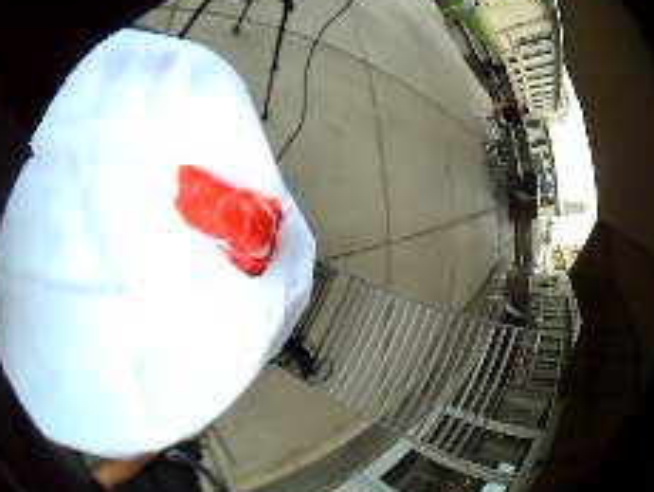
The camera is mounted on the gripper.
Q1. I need the actual distance from the spot at [98, 280] to the spot at [169, 376], not the on-screen one. Measure in cm. Use a full sentence.
A1. The real-world distance between the spot at [98, 280] and the spot at [169, 376] is approximately 17.1 cm.

Q2. Which is the more faraway one, the spot at [336, 98] or the spot at [439, 197]? Use a full sentence.
A2. Between the spot at [439, 197] and the spot at [336, 98], the one that lies farther from the camera is the spot at [439, 197].

Q3. What's the length of the vector from the spot at [319, 376] to the spot at [439, 197] in cm? Use a full sentence.
A3. The spot at [319, 376] and the spot at [439, 197] are 215.9 cm apart.

Q4. Distance from camera: which is greater, the spot at [439, 263] or the spot at [98, 280]? Use a full sentence.
A4. Comparing the spot at [439, 263] with the spot at [98, 280], the object at greater depth is the spot at [439, 263].

Q5. How far into the scene is the spot at [115, 351], counting from the camera in cm? Use a full sentence.
A5. The distance from the camera to the spot at [115, 351] is 18.0 cm.

